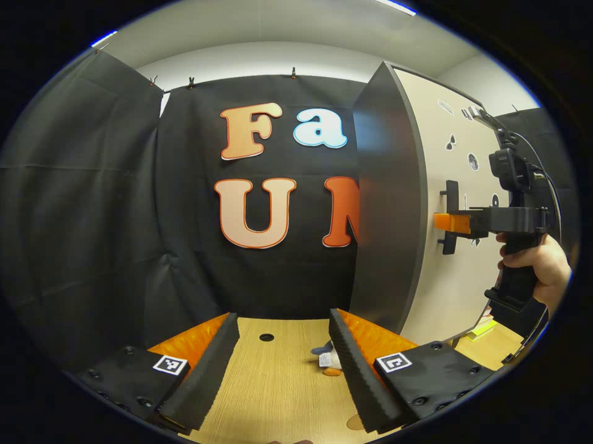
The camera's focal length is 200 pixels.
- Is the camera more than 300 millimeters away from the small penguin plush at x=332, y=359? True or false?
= True.
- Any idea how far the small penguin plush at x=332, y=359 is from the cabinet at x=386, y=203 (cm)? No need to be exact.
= 50
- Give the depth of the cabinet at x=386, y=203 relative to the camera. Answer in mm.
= 445
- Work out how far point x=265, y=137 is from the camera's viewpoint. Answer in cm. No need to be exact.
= 77
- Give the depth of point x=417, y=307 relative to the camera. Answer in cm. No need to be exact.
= 32
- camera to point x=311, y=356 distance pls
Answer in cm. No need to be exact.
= 53
